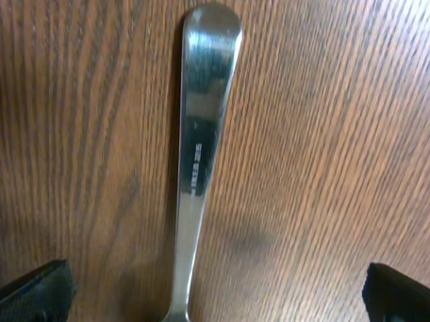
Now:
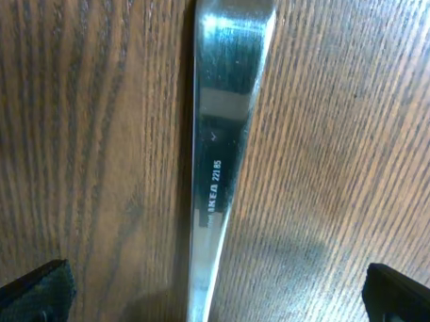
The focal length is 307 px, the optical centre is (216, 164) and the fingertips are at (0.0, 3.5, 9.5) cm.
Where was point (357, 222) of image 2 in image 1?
[314, 201]
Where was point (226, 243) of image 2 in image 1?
[206, 216]
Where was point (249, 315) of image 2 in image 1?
[227, 284]
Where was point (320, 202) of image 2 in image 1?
[282, 184]
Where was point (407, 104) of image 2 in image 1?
[347, 104]
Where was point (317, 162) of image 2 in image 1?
[279, 148]
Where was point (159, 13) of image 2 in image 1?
[156, 31]
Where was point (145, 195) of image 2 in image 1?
[141, 173]
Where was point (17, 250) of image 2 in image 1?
[33, 221]
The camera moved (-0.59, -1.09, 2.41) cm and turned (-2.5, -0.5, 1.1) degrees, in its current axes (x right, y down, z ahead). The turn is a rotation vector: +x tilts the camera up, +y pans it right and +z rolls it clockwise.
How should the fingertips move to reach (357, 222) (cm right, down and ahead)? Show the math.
In image 1: (314, 201)
Lens distortion: small
With the camera's turn undone = (314, 201) rotated by (2.5, 0.5, -1.1) degrees = (317, 186)
Shift in x = 317 - 357 = -40 px
Pixels from centre = 317 - 216 = 101 px
Depth = (focal length × move right - pixels from centre × move ahead) / shift = (307 × (-0.59) - 101 × 2.41) / (-40) = (-181.13 - 243.41) / (-40) = -424.54 / (-40) = 10.6 cm
Right of the camera = (x - centre x) × depth / focal length = (357 - 216) × 10.6 / 307 = 4.9 cm
Down from the camera = (y - centre y) × depth / focal length = (222 - 164) × 10.6 / 307 = 2.0 cm
From the fingertips = (right, down, depth) - fingertips = (4.9, 2.0, 10.6) - (0.0, 3.5, 9.5) = (4.9, -1.5, 1.1) cm
Between the fingers? no
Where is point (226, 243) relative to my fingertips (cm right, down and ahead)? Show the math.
In image 1: (206, 216)
Lens distortion: small
With the camera's turn undone = (206, 216) rotated by (2.5, 0.5, -1.1) degrees = (210, 202)
Shift in y = 202 - 243 = -41 px
Pixels from centre = 202 - 164 = 38 px
Depth = (focal length × move down - pixels from centre × move ahead) / shift = (307 × (-1.09) - 38 × 2.41) / (-41) = (-334.63 - 91.58) / (-41) = -426.21 / (-41) = 10.4 cm
Right of the camera = (x - centre x) × depth / focal length = (226 - 216) × 10.4 / 307 = 0.3 cm
Down from the camera = (y - centre y) × depth / focal length = (243 - 164) × 10.4 / 307 = 2.7 cm
From the fingertips = (right, down, depth) - fingertips = (0.3, 2.7, 10.4) - (0.0, 3.5, 9.5) = (0.3, -0.8, 0.9) cm
Between the fingers? maybe
